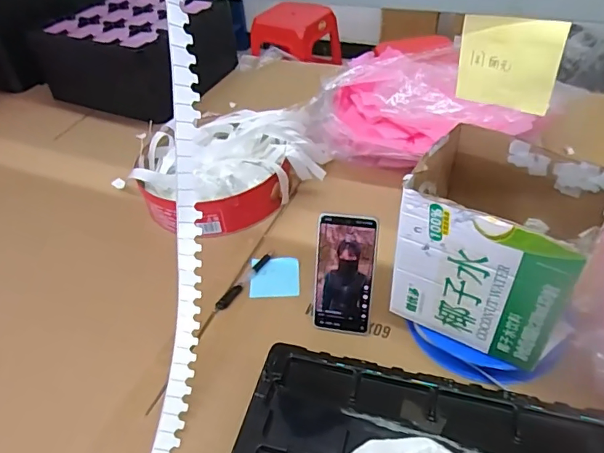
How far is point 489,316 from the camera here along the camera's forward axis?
55.8cm

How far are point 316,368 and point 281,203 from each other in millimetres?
390

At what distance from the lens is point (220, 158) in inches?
33.50

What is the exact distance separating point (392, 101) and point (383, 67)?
0.116 metres

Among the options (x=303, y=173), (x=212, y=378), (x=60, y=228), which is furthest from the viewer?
(x=60, y=228)

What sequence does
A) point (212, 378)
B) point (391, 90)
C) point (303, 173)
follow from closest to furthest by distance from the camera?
point (212, 378) < point (303, 173) < point (391, 90)

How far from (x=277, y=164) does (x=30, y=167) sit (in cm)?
69.9

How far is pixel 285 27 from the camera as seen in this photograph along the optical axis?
89.69 inches

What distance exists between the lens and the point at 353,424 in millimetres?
515

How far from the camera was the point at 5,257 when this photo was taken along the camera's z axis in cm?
115.0

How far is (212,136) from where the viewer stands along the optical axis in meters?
0.960

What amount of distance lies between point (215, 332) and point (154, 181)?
0.331 meters

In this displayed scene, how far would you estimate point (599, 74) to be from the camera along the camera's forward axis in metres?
2.067

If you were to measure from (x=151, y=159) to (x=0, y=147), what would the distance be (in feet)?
1.494

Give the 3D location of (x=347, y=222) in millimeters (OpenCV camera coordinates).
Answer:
(59, -5, 635)

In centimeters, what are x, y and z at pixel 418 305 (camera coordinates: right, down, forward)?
(14.5, 10.0, 61.1)

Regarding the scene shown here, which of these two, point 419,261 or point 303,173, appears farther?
point 303,173

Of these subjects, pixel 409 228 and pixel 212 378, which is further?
pixel 212 378

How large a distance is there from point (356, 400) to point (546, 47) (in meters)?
0.378

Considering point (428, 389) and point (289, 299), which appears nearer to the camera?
point (428, 389)

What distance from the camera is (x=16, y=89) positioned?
127.6 centimetres

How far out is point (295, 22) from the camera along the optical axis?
225.3 centimetres

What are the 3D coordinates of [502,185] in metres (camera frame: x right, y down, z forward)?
(0.244, -0.049, 0.602)
